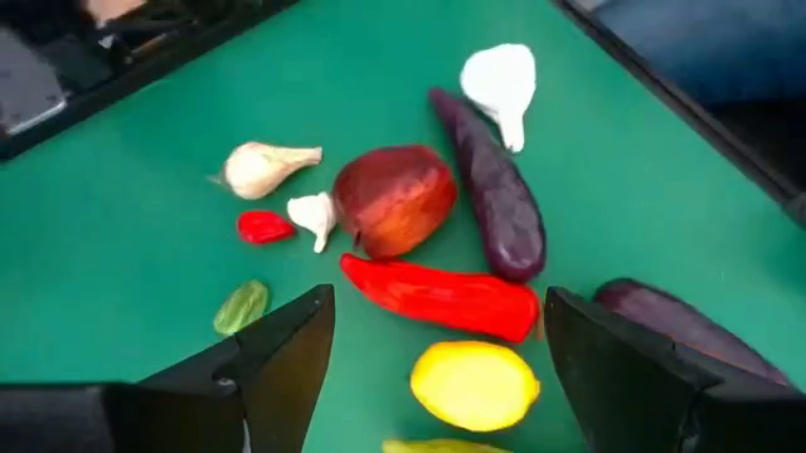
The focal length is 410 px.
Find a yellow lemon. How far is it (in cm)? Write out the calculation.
Position in the image: (475, 385)
Endpoints: (412, 370), (536, 401)
Apparent span = √((536 - 412)² + (401 - 370)²) = 128 px
Real span ≈ 6.7 cm
Depth = focal length · real span / apparent span = 410 · 6.7 / 128 = 21.5 cm
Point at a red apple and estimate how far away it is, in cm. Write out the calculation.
Position in the image: (393, 210)
Endpoints: (349, 232), (439, 157)
Apparent span = √((439 - 349)² + (232 - 157)²) = 117 px
Real span ≈ 7.2 cm
Depth = focal length · real span / apparent span = 410 · 7.2 / 117 = 25.2 cm
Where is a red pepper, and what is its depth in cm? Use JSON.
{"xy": [440, 292], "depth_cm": 24.5}
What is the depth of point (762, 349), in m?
0.25
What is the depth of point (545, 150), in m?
0.30
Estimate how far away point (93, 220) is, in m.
0.33
